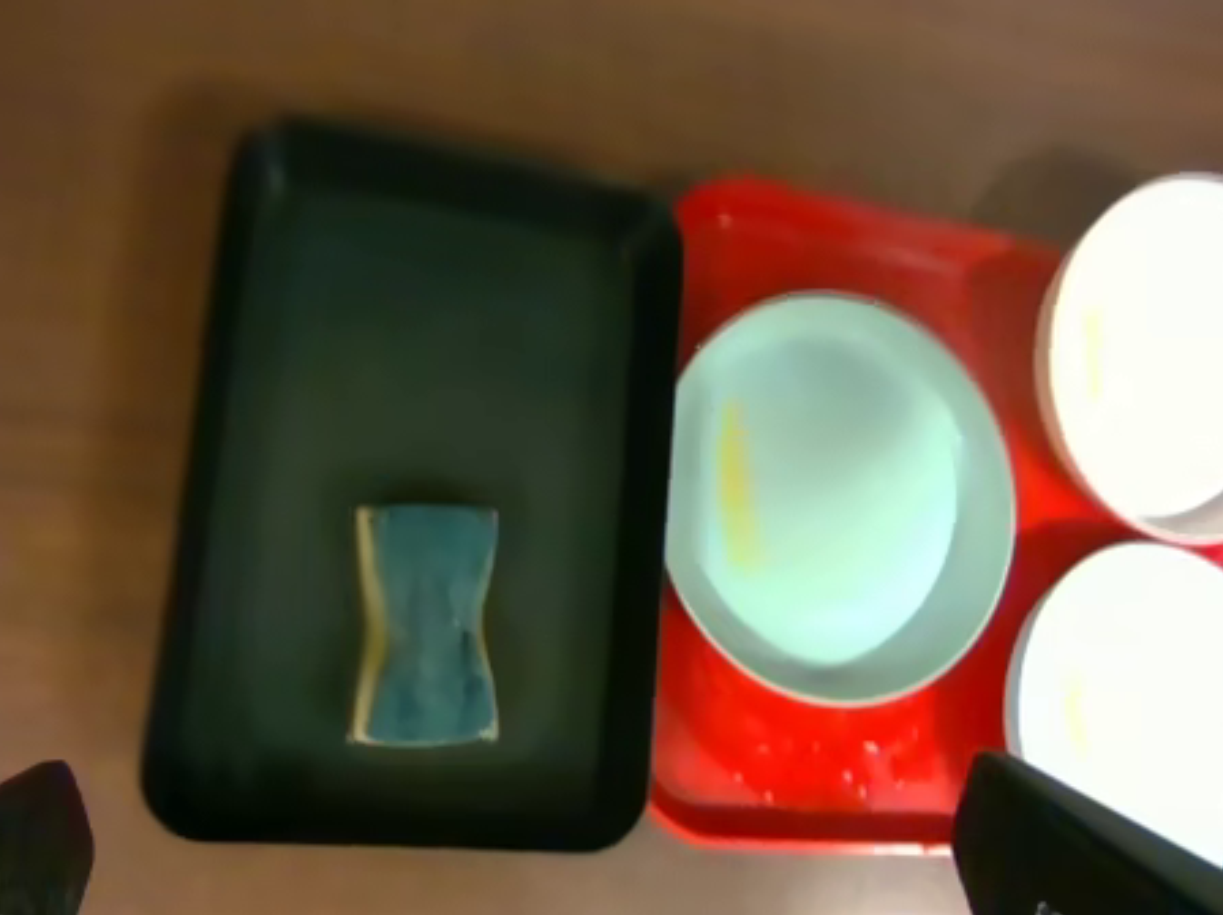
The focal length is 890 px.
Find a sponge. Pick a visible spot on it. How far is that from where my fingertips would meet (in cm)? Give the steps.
Where the fingertips would meet: at (520, 805), depth ≈ 9.5 cm
Sponge: at (426, 624), depth ≈ 33.8 cm
Ahead = object depth - fingertip depth = 33.8 - 9.5 = 24.3 cm
Right of the fingertips ≈ -3.8 cm
Down from the fingertips ≈ 1.7 cm
Straight-line distance = √(ahead² + right² + down²) = √(24.3² + (-3.8)² + 1.7²) = 24.7 cm
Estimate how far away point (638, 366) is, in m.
0.40
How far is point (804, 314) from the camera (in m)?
0.41
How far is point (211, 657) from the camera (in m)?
0.34
